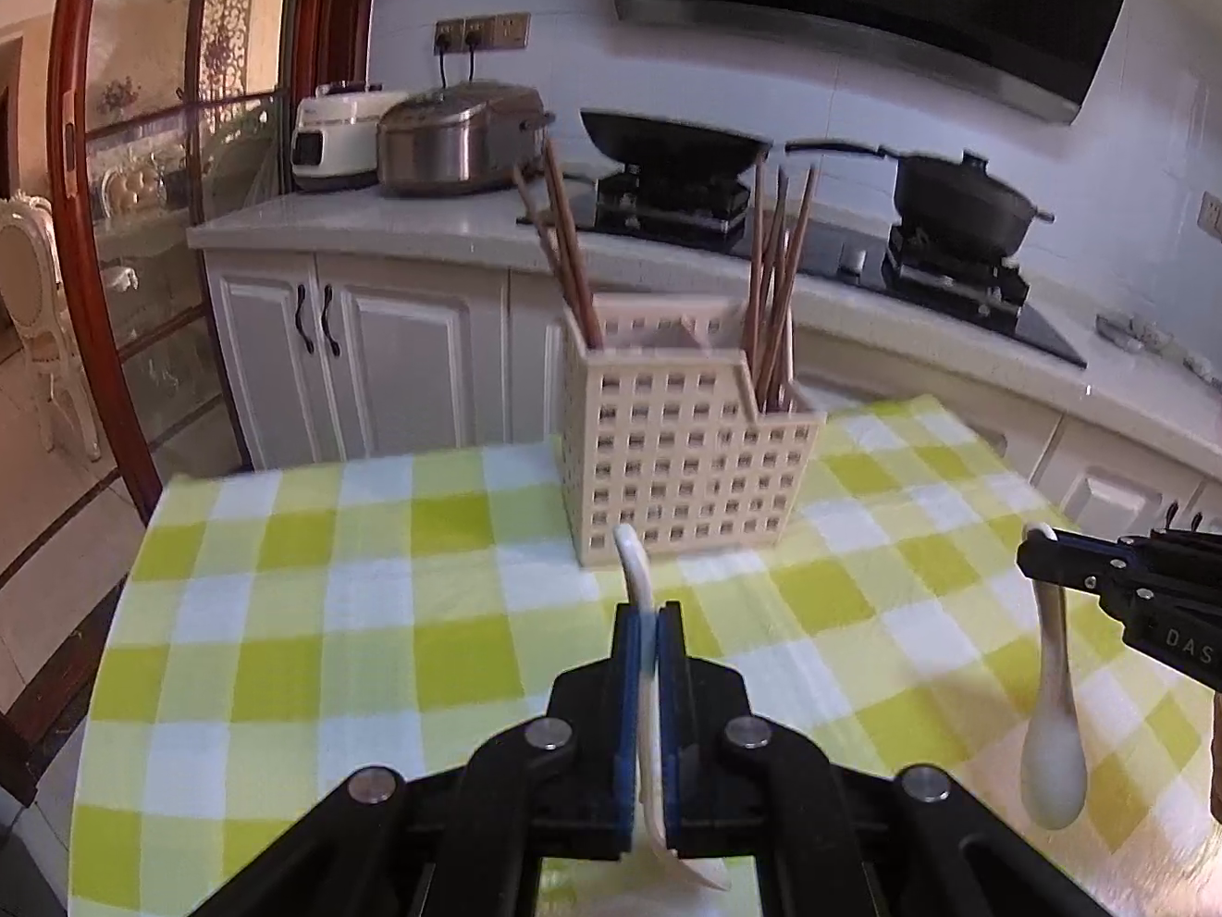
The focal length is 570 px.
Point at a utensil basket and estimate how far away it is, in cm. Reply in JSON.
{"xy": [669, 447], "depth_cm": 31.1}
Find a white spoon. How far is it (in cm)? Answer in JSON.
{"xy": [709, 873], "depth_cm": 20.6}
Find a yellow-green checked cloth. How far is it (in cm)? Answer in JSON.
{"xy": [314, 623], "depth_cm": 28.9}
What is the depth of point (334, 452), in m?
1.018
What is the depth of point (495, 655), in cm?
29.4
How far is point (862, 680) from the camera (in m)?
0.304
